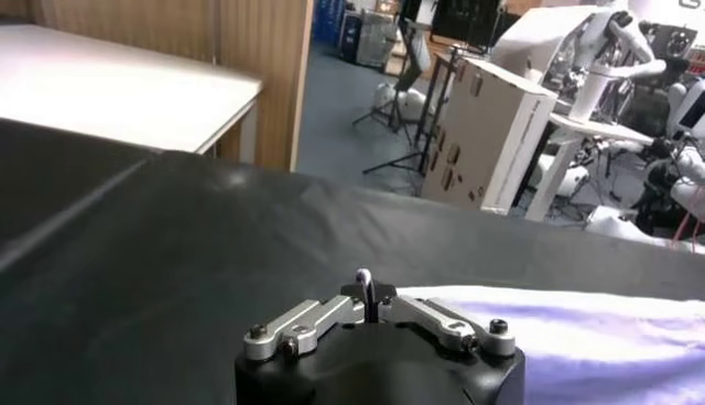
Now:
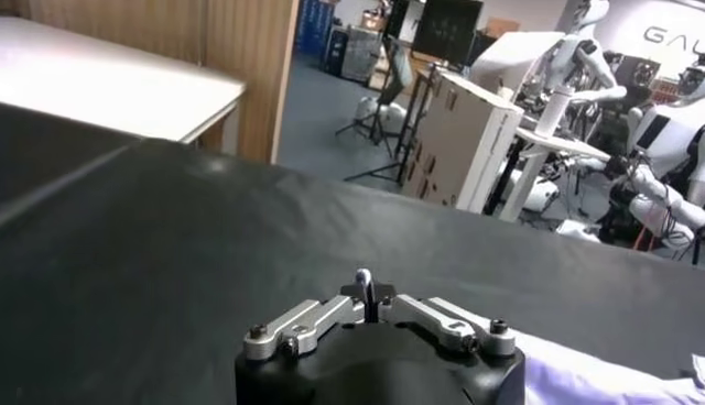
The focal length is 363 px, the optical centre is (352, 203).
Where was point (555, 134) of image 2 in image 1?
[591, 119]
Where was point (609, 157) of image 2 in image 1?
[652, 141]
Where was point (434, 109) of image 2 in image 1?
[457, 95]
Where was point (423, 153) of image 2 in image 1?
[446, 142]
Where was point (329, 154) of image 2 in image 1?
[348, 145]
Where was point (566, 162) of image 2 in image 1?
[600, 145]
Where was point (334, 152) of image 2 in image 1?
[353, 142]
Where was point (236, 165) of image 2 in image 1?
[257, 177]
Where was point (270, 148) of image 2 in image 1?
[289, 147]
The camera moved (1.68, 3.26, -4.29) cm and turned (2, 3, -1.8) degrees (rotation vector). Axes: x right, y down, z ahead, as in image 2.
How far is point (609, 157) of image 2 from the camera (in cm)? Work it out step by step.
Match in image 1: (652, 141)
Lens distortion: small
With the camera's turn undone = (652, 141) rotated by (-2, -3, 1.8) degrees = (622, 165)
Shift in x = 622 - 609 = 13 px
Pixels from centre = 622 - 352 = 270 px
Depth = (focal length × move right - pixels from centre × move ahead) / shift = (363 × 1.68 - 270 × (-4.29)) / 13 = (609.84 - (-1158.3)) / 13 = 1768.14 / 13 = 136.0 cm
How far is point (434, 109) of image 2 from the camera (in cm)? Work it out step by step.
Match in image 1: (457, 95)
Lens distortion: small
With the camera's turn undone = (457, 95) rotated by (-2, -3, 1.8) degrees = (439, 113)
Shift in x = 439 - 434 = 5 px, too small to triangulate
Estimated depth ≈ 174.2 cm
